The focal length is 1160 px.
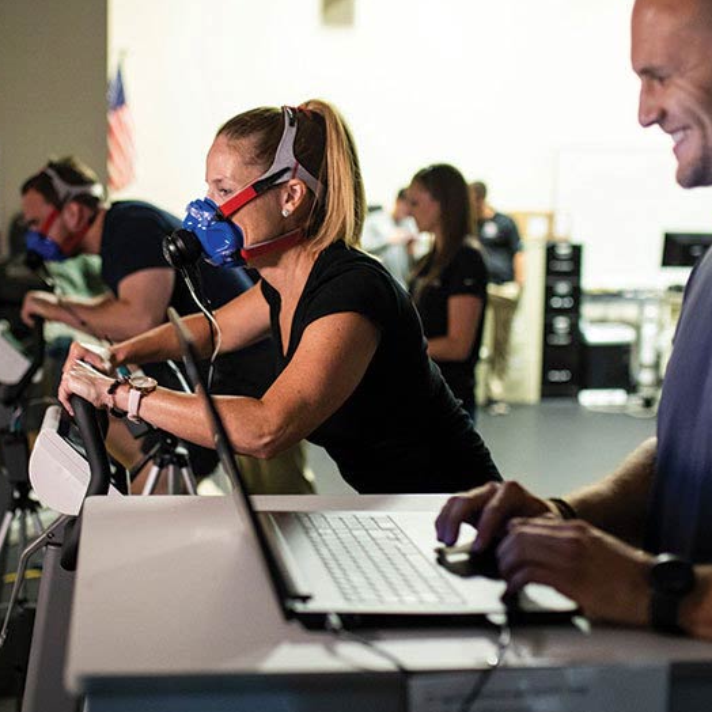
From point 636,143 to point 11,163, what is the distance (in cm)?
680

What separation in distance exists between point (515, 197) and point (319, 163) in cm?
900

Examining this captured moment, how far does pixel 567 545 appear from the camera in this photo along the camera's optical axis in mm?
1075

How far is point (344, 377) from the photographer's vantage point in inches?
70.9

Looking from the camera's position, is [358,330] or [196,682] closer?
[196,682]

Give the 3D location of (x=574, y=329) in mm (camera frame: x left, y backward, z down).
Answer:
(-1811, -9675, -220)

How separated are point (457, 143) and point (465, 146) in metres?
0.09

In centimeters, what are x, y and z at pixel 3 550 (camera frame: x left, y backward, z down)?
(99, -327, 55)

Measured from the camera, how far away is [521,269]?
9757 mm

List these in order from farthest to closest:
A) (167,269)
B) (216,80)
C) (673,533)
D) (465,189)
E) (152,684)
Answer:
1. (216,80)
2. (465,189)
3. (167,269)
4. (673,533)
5. (152,684)

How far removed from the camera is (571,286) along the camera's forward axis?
9.65 m

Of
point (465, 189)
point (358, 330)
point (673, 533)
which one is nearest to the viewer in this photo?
point (673, 533)

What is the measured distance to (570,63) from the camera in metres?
10.9

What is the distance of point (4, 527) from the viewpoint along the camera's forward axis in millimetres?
3240

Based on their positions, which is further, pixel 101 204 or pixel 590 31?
pixel 590 31

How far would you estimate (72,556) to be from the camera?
1.54 m

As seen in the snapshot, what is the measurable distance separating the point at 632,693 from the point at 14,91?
223 inches

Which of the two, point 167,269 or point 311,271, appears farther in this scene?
point 167,269

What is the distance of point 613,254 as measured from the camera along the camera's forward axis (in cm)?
1096

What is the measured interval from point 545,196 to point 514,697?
10314 mm

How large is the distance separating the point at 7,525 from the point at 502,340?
21.8ft

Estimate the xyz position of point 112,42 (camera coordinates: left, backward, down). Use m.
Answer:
(1.94, -9.19, -2.49)

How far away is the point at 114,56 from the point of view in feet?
29.9
